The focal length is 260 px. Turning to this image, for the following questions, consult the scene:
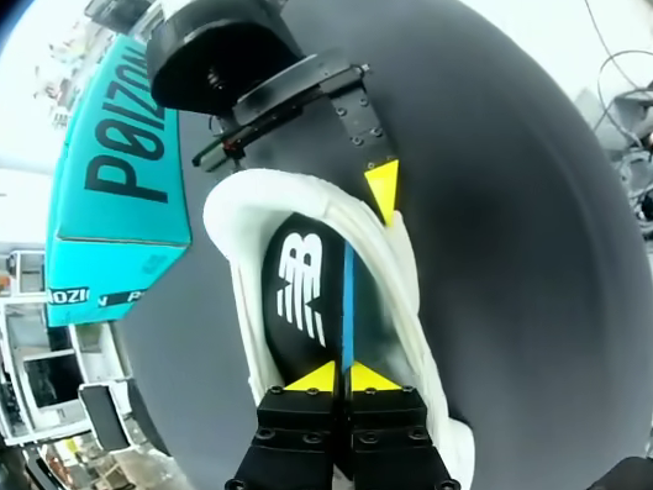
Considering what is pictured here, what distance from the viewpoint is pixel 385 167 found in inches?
5.32

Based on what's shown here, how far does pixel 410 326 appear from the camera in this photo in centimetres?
10.4

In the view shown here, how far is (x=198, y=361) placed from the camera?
0.832 feet

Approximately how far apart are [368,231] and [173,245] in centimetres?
22.5

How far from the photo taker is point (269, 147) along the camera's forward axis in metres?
0.228

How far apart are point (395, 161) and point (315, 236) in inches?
2.37

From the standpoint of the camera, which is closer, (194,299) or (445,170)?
(445,170)

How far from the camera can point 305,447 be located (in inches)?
2.39

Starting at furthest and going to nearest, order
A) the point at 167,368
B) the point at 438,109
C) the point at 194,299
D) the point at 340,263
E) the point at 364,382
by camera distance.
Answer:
the point at 167,368
the point at 194,299
the point at 438,109
the point at 340,263
the point at 364,382

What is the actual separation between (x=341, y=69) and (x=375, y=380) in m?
0.153

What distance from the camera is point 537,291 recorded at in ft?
0.430

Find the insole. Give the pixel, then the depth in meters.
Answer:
[303,289], 0.123 meters

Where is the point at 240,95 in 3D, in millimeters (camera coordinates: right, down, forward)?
(-55, -93, 136)

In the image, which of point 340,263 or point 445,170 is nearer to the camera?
point 340,263

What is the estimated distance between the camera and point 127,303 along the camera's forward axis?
306 millimetres

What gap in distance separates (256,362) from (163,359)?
0.280 metres

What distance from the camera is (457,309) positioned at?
154 millimetres

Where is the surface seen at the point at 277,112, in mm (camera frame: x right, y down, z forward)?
(-32, -82, 146)
